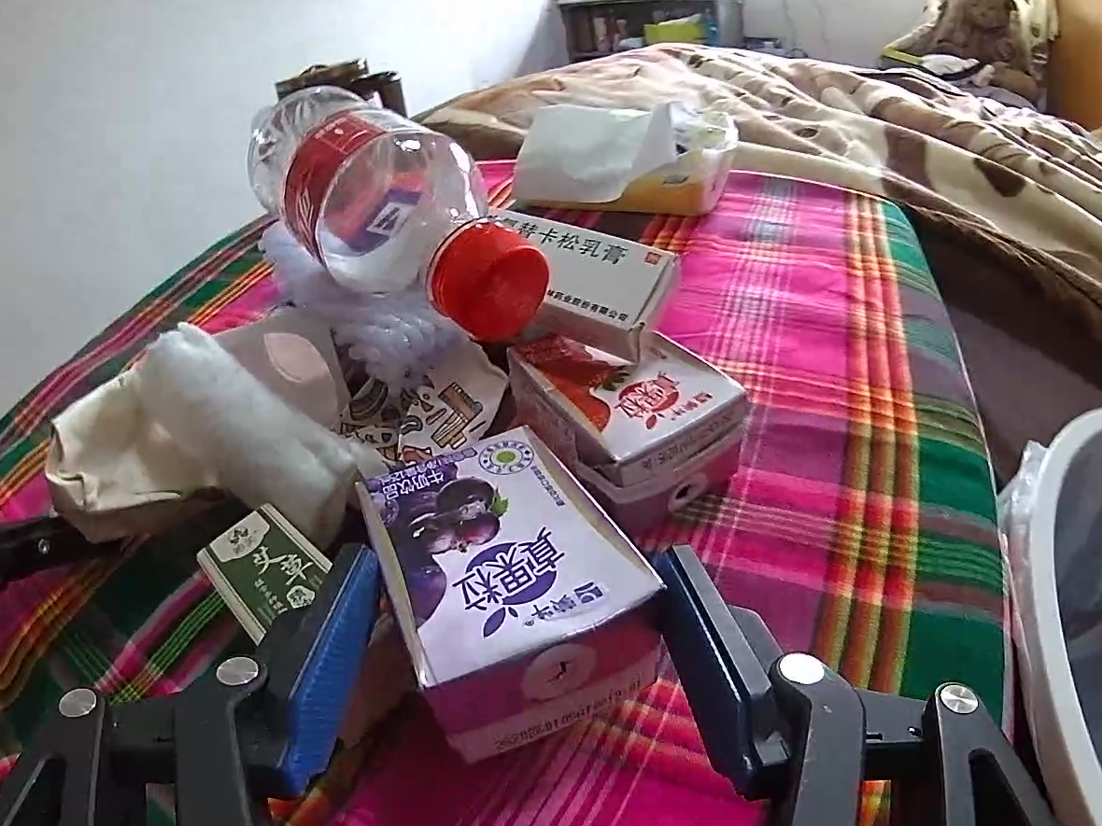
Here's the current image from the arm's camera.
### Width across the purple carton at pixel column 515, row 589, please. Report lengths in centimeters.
I'd say 4.9 cm.

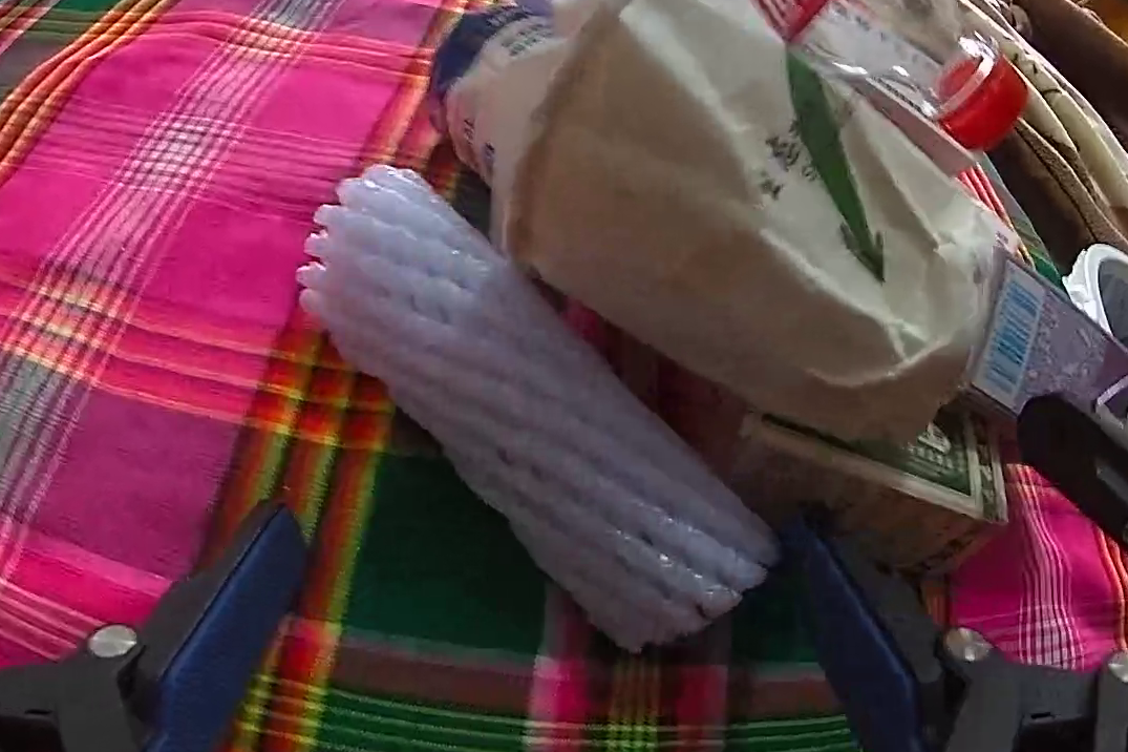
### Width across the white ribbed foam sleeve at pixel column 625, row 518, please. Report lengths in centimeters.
I'd say 3.4 cm.

